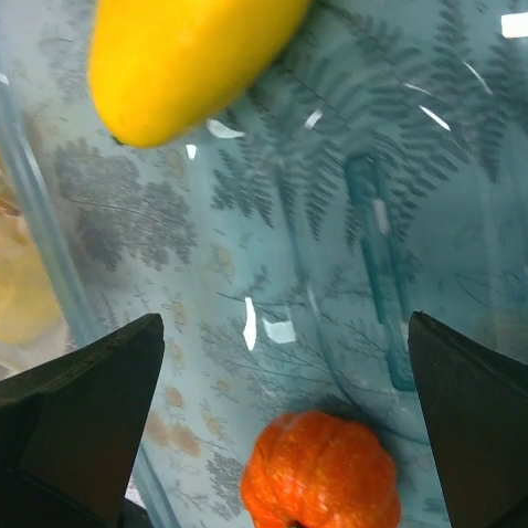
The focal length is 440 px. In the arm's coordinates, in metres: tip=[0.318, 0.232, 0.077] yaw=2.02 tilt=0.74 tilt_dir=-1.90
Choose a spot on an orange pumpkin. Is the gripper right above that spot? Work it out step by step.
Orange pumpkin: pixel (319, 473)
Spot straight below the gripper: (361, 269)
Gap right in the picture ~ 0.006 m, ignoring height (the point only appears left of the landing spot because of the viewpoint)
Gap up in the picture ~ -0.080 m
Picture right, in the arm's axes = (cos(yaw), sin(yaw)) = (cos(2.02), sin(2.02)) = (-0.434, 0.901)
Picture up, in the arm's axes = (-sin(yaw), cos(yaw)) = (-0.901, -0.434)
Move = gap right * picture right + gap up * picture up = 0.006 * (-0.434, 0.901) + (-0.080) * (-0.901, -0.434) = (0.069, 0.040) m
Goal = tip + move = (0.318, 0.232) + (0.069, 0.040) = (0.387, 0.272) m
Distance to move = sqrt(0.069**2 + 0.040**2) = 0.080 m
Lined up (within 0.02 m)? 0.080 >= 0.02, so no
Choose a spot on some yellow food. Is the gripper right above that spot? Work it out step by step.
Yellow food: pixel (172, 60)
Spot straight below the gripper: (361, 269)
Gap right in the picture ~ -0.048 m
Gap up in the picture ~ 0.085 m
Picture right, in the arm's axes = (cos(yaw), sin(yaw)) = (cos(2.02), sin(2.02)) = (-0.434, 0.901)
Picture up, in the arm's axes = (-sin(yaw), cos(yaw)) = (-0.901, -0.434)
Move = gap right * picture right + gap up * picture up = -0.048 * (-0.434, 0.901) + 0.085 * (-0.901, -0.434) = (-0.056, -0.080) m
Goal = tip + move = (0.318, 0.232) + (-0.056, -0.080) = (0.262, 0.152) m
Distance to move = sqrt((-0.056)**2 + (-0.080)**2) = 0.098 m
Lined up (within 0.02 m)? 0.098 >= 0.02, so no
